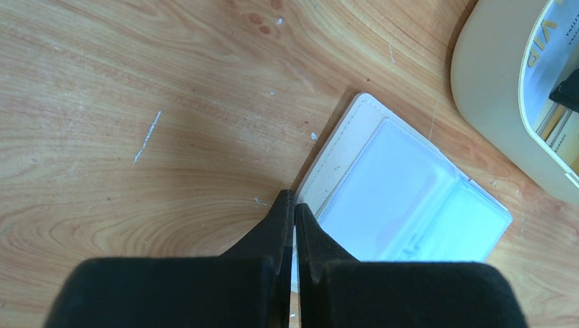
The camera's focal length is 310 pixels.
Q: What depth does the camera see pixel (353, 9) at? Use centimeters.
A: About 13.7 centimeters.
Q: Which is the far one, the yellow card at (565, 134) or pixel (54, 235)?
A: The farther one is the yellow card at (565, 134).
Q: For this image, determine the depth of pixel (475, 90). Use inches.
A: 5.8 inches from the camera.
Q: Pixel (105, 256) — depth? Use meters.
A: I'd say 0.128 meters.
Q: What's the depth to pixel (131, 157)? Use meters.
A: It's 0.122 meters away.
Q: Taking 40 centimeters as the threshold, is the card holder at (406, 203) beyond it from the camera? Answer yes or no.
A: no
